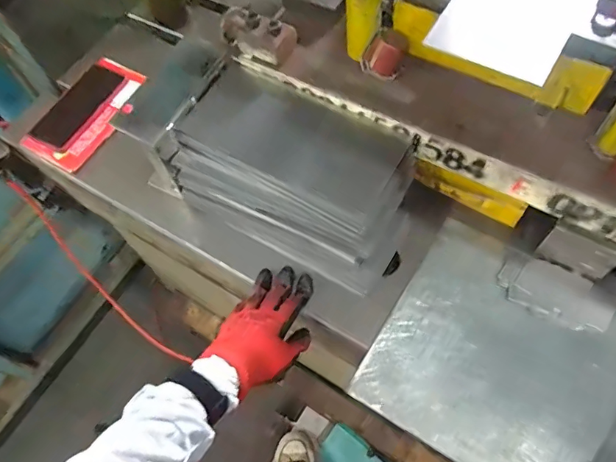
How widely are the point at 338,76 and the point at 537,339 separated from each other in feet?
1.279

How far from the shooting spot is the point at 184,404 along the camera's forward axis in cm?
41.9

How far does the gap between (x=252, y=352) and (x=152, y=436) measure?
0.396 feet

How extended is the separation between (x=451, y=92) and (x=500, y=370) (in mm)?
315

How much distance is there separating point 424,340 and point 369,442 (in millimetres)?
726

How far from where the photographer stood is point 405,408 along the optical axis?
0.513 m

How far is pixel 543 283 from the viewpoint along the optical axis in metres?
0.571

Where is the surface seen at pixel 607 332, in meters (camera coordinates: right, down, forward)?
(0.344, 0.117, 0.539)

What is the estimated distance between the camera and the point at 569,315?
1.783 ft

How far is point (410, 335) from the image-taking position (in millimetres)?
553

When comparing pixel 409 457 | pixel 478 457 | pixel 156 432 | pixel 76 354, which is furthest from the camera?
pixel 76 354

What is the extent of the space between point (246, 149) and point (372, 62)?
182 mm

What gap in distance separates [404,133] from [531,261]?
0.727ft

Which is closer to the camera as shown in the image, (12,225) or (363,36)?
(363,36)

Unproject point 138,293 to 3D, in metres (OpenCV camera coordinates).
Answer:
(-0.626, 0.231, 1.762)

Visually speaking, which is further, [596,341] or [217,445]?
[217,445]

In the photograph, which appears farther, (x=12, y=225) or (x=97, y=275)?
(x=97, y=275)

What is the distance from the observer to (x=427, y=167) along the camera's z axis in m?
0.587

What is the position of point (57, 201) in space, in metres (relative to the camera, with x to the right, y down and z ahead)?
(-0.443, -0.051, 0.849)

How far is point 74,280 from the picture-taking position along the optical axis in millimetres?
1481

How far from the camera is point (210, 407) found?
1.397 feet

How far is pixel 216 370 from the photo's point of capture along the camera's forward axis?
1.483 ft

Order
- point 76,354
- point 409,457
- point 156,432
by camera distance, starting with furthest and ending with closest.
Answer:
point 76,354 > point 409,457 > point 156,432
